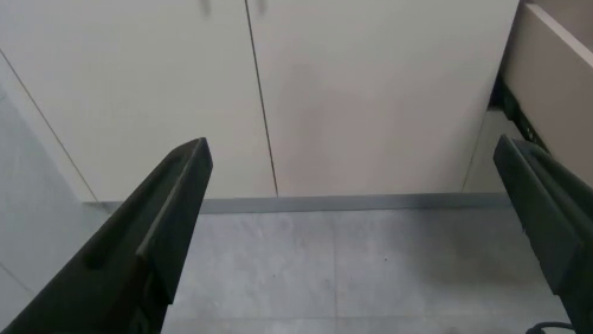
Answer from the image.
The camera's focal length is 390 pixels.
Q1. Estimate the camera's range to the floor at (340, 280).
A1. ~81.3 centimeters

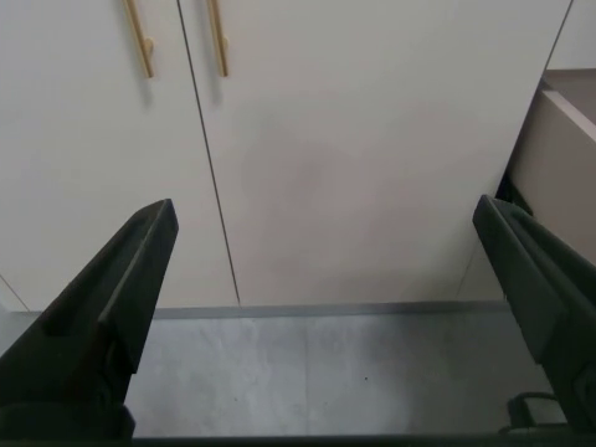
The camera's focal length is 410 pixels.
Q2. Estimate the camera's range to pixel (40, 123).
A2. ~48.9 centimeters

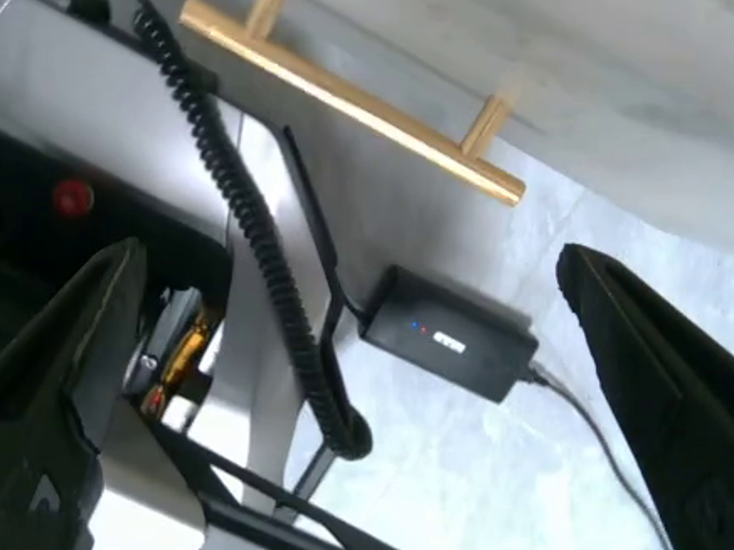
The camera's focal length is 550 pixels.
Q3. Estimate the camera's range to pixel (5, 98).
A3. ~37.0 centimeters

